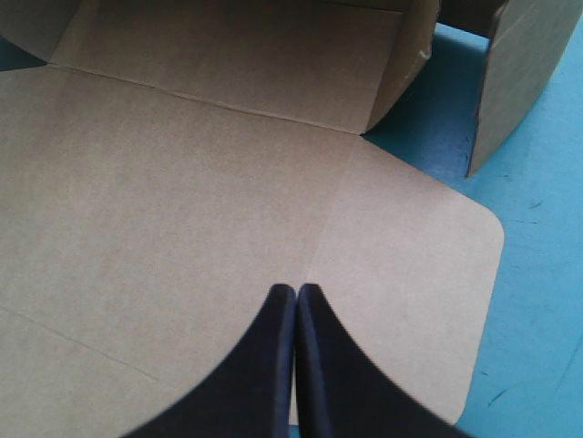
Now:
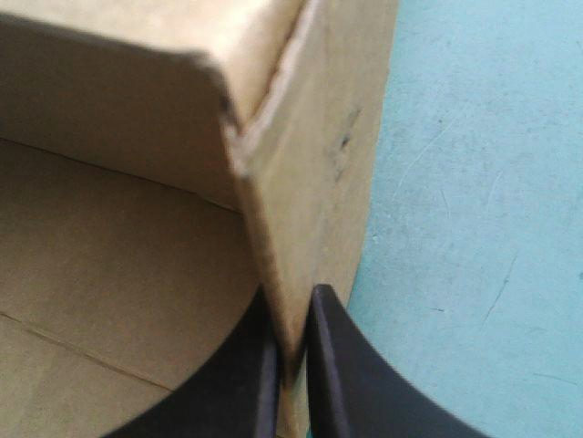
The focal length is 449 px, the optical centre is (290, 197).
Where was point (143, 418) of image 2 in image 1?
on the gripper
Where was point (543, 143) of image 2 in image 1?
out of view
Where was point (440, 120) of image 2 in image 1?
out of view
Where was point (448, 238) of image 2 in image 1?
out of view
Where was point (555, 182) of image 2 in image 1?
out of view
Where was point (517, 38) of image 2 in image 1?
out of view
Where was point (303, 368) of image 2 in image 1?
on the gripper
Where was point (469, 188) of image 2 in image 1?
out of view
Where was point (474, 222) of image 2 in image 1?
out of view
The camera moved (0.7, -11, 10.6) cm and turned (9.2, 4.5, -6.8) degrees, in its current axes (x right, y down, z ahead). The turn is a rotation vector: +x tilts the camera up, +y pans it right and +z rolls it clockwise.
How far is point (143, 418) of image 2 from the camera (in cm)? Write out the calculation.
Same point in image 1: it moves with the camera, so can't triangulate
Depth by eye ≈ 6.3 cm
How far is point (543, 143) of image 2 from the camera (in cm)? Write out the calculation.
Same point in image 1: out of view, so can't triangulate
Depth by eye ≈ 27.0 cm
